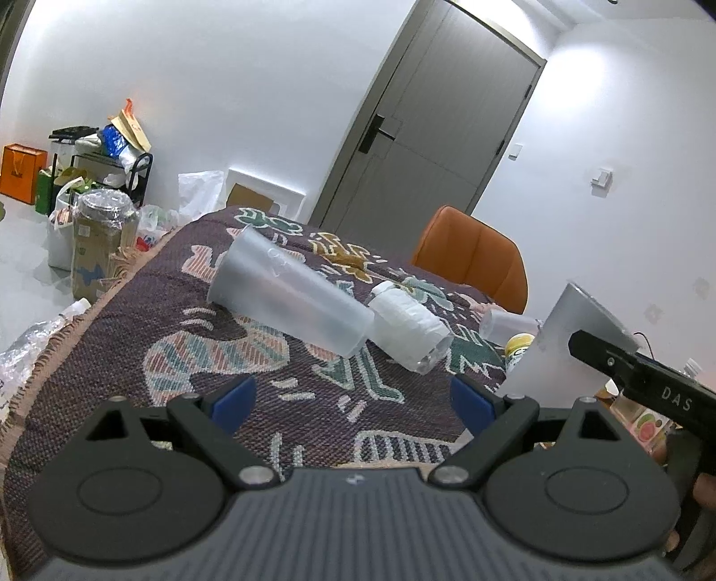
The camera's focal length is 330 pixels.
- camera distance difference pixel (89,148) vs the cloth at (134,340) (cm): 100.4
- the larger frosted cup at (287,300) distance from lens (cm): 30.6
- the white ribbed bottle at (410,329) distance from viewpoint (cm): 34.8
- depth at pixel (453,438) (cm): 29.8
